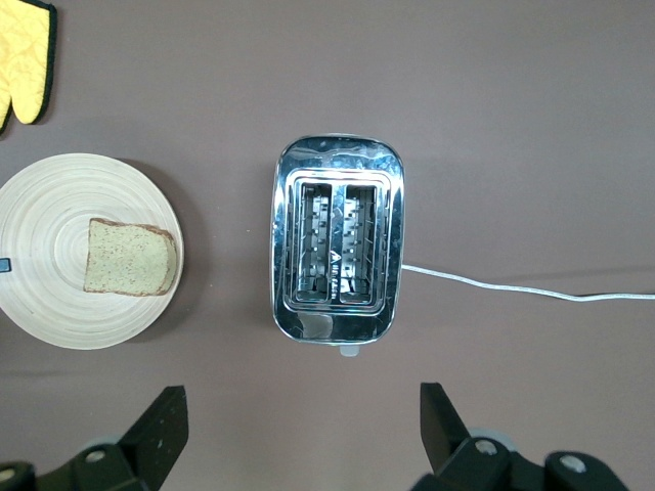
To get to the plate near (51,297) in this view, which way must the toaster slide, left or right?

left

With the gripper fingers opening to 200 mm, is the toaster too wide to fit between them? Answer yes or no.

no

